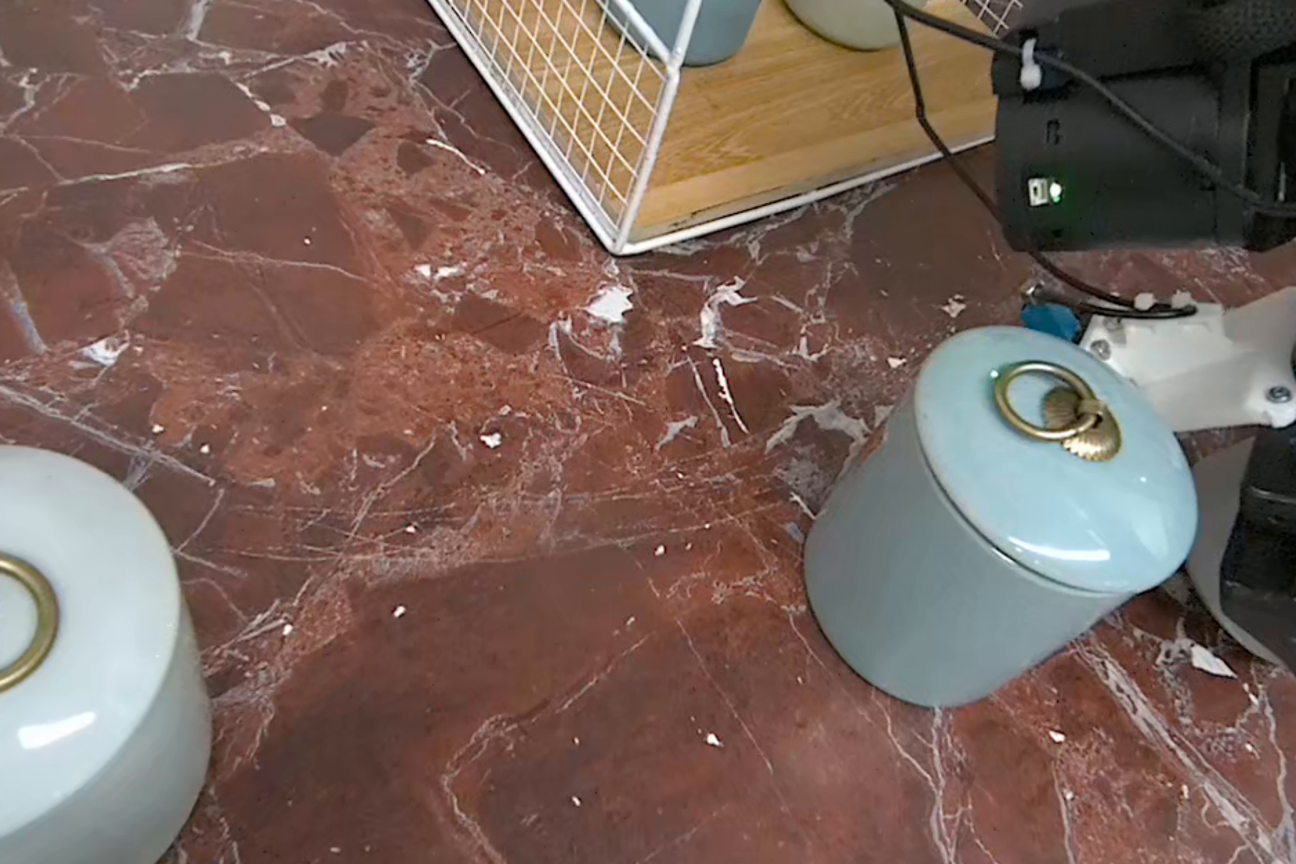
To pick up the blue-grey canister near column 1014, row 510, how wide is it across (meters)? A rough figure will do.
Approximately 0.07 meters.
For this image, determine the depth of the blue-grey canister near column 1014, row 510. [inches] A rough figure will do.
Approximately 9 inches.
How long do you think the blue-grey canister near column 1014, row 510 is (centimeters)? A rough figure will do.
Approximately 11 centimeters.
